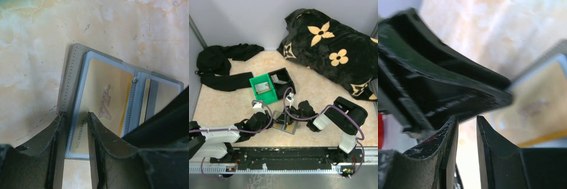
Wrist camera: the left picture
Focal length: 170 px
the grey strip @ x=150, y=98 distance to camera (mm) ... 197
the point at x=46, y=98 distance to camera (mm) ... 146
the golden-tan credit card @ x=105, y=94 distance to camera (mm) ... 167
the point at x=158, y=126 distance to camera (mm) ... 125
